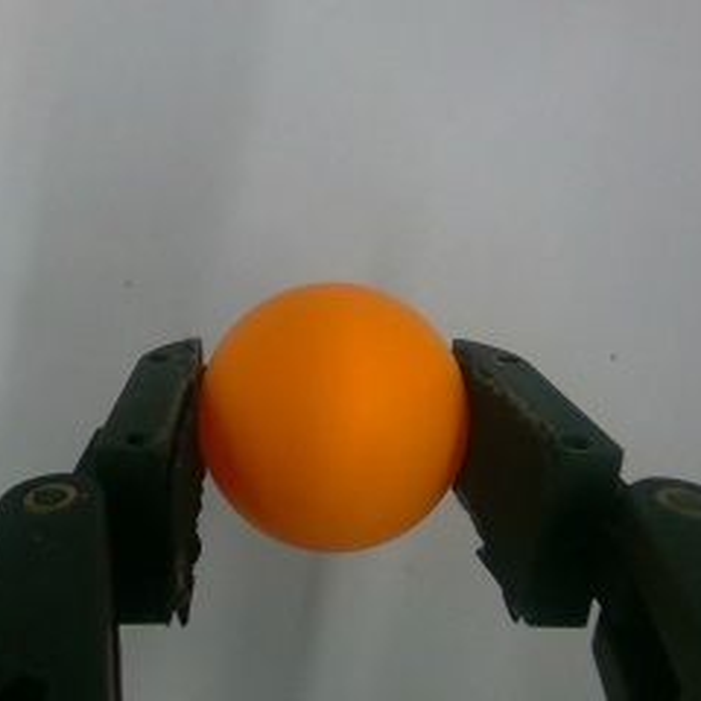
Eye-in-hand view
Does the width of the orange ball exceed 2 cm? Yes
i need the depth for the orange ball Close to 7.5 cm.
